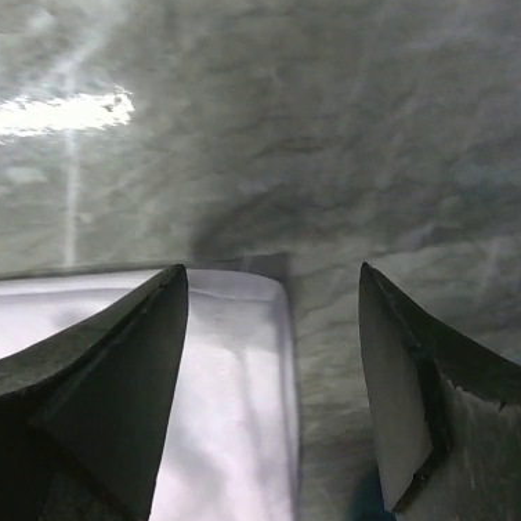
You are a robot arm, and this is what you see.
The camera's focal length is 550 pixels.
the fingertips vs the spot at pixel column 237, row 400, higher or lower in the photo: higher
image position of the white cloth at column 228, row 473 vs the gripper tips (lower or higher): lower
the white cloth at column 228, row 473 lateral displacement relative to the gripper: left: 1.9 cm
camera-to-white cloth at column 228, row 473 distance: 21.7 cm
